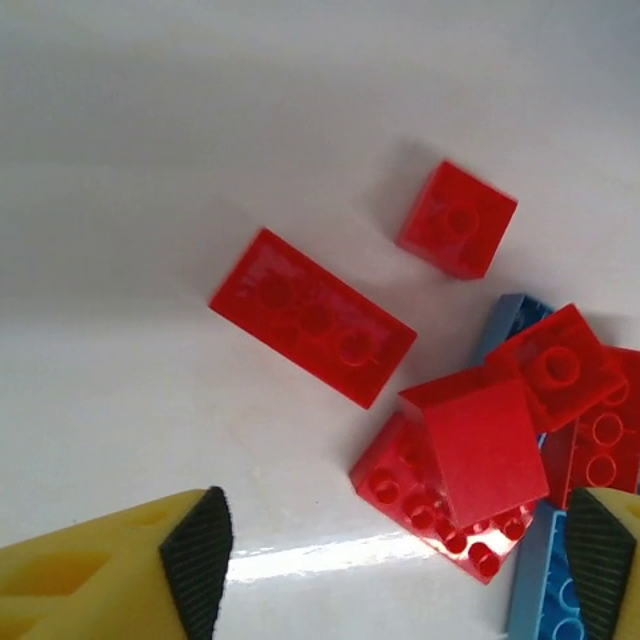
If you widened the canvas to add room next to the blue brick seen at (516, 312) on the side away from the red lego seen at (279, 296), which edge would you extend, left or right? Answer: right
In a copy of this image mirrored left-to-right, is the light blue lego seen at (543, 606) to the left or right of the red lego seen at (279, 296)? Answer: left
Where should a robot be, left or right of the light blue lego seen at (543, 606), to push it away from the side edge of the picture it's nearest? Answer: right
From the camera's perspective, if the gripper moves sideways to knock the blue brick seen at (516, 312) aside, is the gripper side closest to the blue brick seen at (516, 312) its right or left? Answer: right
